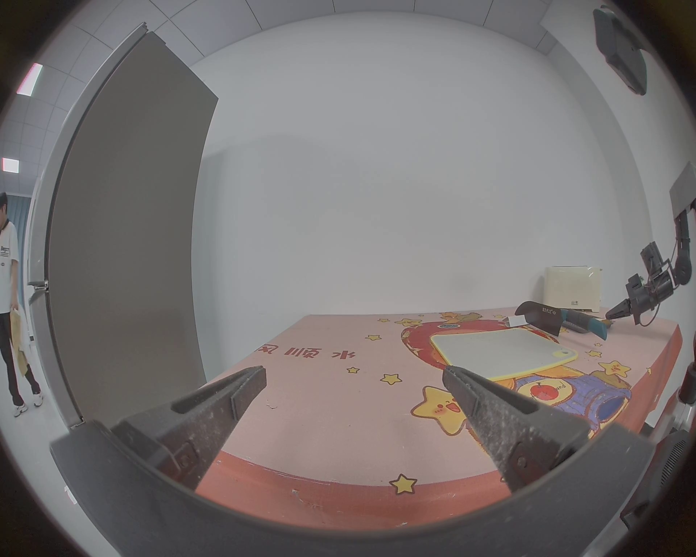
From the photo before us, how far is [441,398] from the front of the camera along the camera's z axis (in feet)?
0.642

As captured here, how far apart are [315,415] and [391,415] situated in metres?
0.084

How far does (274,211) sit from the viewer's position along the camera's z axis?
67.7cm

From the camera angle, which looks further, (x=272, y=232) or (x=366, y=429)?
(x=272, y=232)

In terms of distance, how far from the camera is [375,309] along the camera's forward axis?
26.27 inches

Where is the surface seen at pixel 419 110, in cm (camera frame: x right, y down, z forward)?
(28.6, -71.8, 62.0)

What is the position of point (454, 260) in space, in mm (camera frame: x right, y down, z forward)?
(375, -67, 643)

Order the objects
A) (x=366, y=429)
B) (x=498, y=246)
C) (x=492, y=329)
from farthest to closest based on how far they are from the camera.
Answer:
(x=498, y=246)
(x=492, y=329)
(x=366, y=429)

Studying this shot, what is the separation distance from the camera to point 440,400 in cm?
19.3

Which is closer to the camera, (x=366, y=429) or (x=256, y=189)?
(x=366, y=429)

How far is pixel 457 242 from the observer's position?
25.22 inches

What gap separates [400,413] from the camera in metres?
0.179

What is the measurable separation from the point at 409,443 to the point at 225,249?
84.8cm

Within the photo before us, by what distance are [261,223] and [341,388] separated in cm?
66.7

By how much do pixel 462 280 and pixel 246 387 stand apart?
0.730m

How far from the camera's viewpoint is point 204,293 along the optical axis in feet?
2.322

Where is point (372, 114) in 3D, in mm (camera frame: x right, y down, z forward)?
(85, -687, 635)

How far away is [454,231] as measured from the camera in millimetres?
640

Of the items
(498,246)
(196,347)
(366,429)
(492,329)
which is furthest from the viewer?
(498,246)

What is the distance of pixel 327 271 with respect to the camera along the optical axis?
0.675m

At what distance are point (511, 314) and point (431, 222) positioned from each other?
432 mm

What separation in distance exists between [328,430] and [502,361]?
0.962 ft

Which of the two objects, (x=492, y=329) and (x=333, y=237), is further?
(x=333, y=237)
